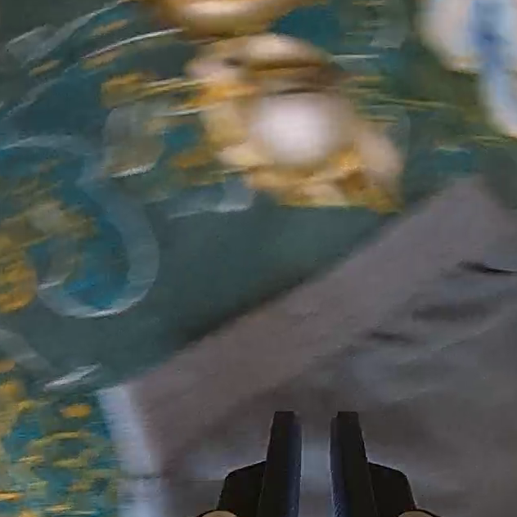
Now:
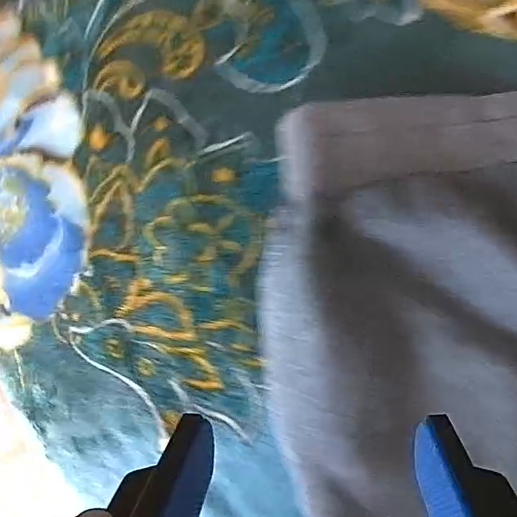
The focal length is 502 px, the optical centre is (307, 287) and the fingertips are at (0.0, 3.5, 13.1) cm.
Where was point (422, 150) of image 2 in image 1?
[242, 382]
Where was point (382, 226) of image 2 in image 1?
[214, 468]
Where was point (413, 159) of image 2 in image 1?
[234, 394]
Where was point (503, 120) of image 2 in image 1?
[317, 313]
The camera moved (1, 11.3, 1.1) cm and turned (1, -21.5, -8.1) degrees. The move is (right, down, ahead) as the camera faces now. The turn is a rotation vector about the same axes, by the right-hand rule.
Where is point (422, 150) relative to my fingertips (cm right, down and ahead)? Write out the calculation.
Match in image 1: (242, 382)
Lens distortion: small
Without the rotation = (242, 382) rotated by (-1, 21.5, 8.1) degrees = (419, 396)
Parallax in y = 396 - 150 = 246 px
Pixels from centre = 396 - 287 = 109 px
Depth = (focal length · move down - pixels from centre · move ahead) / parallax = (502 · 11.3 - 109 · 1.1) / 246 = (5672.6 - 119.9) / 246 = 5552.7 / 246 = 22.6 cm
Right of the camera ≈ 5.4 cm
Down from the camera ≈ -6.5 cm
Offset = (right, down, depth) - fingertips = (5.4, -6.5, 22.6) - (0.0, 3.5, 13.1) = (5.4, -10.0, 9.5) cm
Would the fingertips close on that exact spot? no
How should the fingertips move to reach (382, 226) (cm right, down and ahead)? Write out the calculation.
Match in image 1: (214, 468)
Lens distortion: noticeable, but triangulation still works here
Without the rotation = (214, 468) rotated by (-1, 21.5, 8.1) degrees = (379, 475)
Parallax in y = 475 - 226 = 249 px
Pixels from centre = 475 - 287 = 188 px
Depth = (focal length · move down - pixels from centre · move ahead) / parallax = (502 · 11.3 - 188 · 1.1) / 249 = (5672.6 - 206.8) / 249 = 5465.8 / 249 = 22.0 cm
Right of the camera = (x - centre x) · depth / focal length = (382 - 307) · 22.0 / 502 = 3.3 cm
Down from the camera = (y - centre y) · depth / focal length = (226 - 287) · 22.0 / 502 = -2.7 cm
Offset = (right, down, depth) - fingertips = (3.3, -2.7, 22.0) - (0.0, 3.5, 13.1) = (3.3, -6.2, 8.9) cm
Would the fingertips close on that exact spot? no
